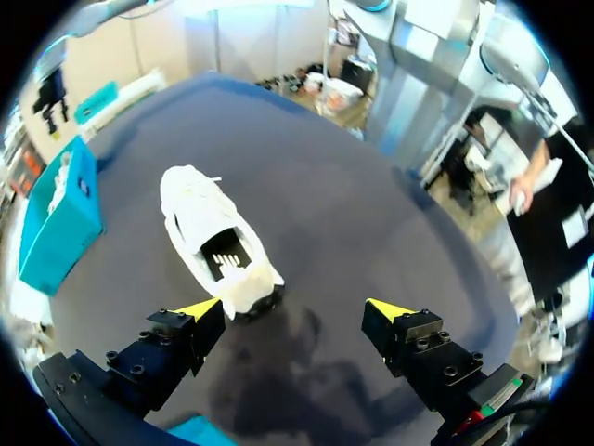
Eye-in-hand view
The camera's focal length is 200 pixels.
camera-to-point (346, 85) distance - 1.881 m
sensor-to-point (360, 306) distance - 0.272 m
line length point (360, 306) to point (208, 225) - 0.242 m
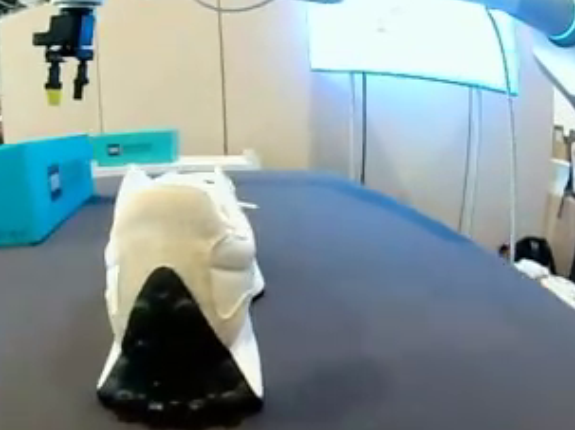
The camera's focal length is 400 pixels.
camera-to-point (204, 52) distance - 2.237 m
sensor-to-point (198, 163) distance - 1.864 m
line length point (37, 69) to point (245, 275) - 2.769 m
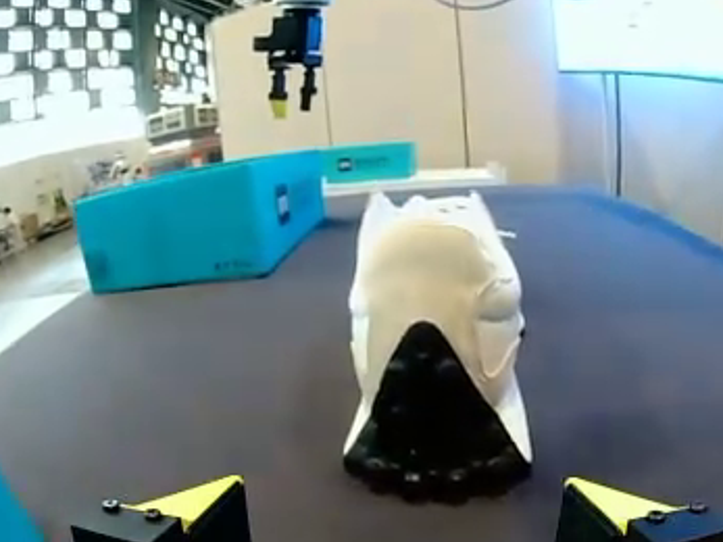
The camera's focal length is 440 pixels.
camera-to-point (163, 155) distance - 4.188 m
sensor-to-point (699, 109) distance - 1.761 m
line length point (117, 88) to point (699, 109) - 7.828 m
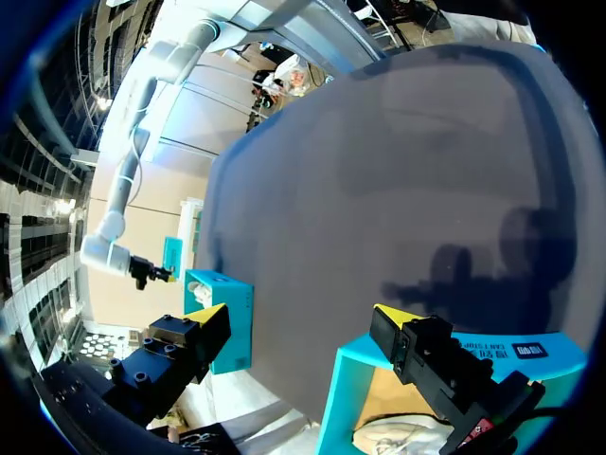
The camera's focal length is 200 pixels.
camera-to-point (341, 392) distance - 0.208 m
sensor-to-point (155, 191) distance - 1.780 m
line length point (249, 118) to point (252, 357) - 2.855 m
